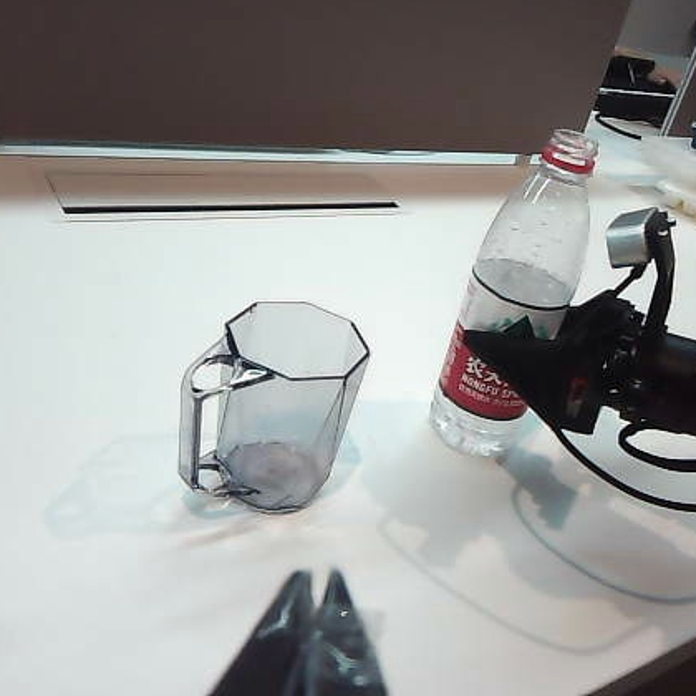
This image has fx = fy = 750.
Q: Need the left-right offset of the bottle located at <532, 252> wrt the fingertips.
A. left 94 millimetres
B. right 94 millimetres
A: B
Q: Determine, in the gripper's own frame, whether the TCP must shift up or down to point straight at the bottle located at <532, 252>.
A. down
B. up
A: A
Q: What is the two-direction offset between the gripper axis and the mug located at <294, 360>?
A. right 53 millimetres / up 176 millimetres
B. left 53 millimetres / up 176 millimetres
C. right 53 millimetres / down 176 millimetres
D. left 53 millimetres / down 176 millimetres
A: D
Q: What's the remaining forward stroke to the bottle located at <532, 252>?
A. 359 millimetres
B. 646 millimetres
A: A
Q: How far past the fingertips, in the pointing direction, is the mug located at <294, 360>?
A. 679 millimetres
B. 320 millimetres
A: B
